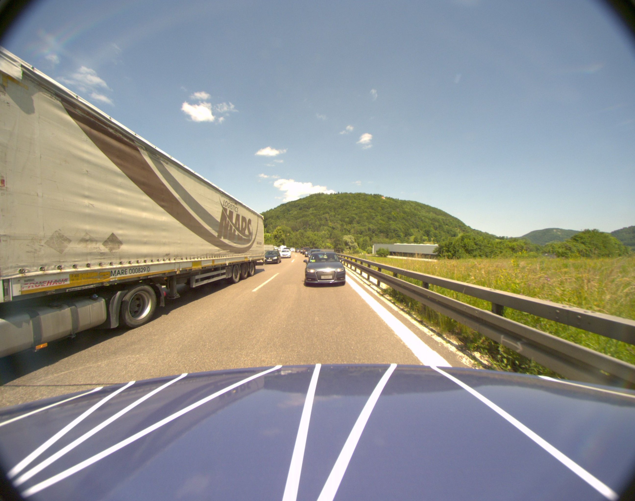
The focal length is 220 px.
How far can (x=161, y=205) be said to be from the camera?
5.41m

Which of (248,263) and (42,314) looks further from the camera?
(248,263)

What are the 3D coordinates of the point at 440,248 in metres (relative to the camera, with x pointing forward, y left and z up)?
(59.02, -32.26, 1.12)

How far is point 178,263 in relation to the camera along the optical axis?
602cm

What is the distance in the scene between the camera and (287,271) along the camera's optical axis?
54.4 ft

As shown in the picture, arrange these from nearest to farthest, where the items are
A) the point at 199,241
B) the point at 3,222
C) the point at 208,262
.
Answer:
the point at 3,222 → the point at 199,241 → the point at 208,262

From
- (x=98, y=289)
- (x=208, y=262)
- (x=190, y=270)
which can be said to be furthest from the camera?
(x=208, y=262)

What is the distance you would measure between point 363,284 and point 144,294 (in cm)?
797

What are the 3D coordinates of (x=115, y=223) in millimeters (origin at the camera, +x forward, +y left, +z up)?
(4169, 3810, 554)

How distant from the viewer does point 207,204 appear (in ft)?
25.4

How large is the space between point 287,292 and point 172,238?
4.36m

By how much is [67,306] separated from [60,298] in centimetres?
68

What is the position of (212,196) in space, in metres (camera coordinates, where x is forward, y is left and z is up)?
(8.12, 3.88, 2.05)

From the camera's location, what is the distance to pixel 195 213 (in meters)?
6.98

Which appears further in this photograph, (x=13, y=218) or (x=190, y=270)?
(x=190, y=270)

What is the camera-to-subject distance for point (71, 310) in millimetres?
3621

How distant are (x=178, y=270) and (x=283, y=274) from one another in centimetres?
853

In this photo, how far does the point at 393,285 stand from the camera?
22.1ft

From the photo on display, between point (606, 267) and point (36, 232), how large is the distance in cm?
1946

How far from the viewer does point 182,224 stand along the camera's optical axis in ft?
20.5

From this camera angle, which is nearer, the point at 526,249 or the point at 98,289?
the point at 98,289

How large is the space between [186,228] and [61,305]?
10.6ft

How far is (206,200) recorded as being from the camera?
7788 millimetres
